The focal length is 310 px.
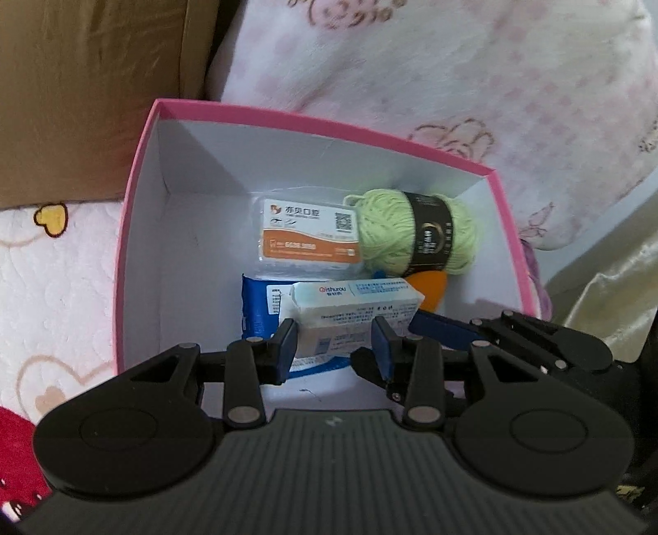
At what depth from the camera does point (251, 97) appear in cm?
17.4

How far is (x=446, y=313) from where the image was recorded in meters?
0.30

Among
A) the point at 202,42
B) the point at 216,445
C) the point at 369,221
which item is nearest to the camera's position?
the point at 216,445

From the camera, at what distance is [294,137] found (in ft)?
0.62

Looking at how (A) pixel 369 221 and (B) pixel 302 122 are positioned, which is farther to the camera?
(A) pixel 369 221

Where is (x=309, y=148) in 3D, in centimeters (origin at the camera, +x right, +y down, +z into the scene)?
(-1.8, -7.8, 20.3)

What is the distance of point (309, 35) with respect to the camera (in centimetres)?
13.9

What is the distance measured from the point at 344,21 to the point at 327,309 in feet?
0.53

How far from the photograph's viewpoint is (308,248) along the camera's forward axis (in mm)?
233

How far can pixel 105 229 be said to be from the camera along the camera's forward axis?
0.648ft

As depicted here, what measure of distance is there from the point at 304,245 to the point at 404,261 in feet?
0.27

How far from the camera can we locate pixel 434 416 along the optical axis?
60 millimetres

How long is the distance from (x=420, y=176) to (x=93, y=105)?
250 mm

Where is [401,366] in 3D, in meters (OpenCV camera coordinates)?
(0.023, 0.036, 0.100)

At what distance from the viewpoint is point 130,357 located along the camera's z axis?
0.11m

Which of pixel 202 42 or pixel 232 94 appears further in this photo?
pixel 232 94

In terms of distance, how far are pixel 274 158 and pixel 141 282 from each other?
123 mm

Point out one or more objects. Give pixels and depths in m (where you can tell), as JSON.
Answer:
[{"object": "pink checked pillow", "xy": [452, 61], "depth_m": 0.164}, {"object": "bear-print sheet", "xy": [53, 279]}, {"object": "gold curtain", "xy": [609, 296]}, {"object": "brown pillow", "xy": [81, 82]}, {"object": "pink box", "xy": [329, 123], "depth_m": 0.183}, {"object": "blue wipes pack", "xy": [257, 312], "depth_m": 0.218}]
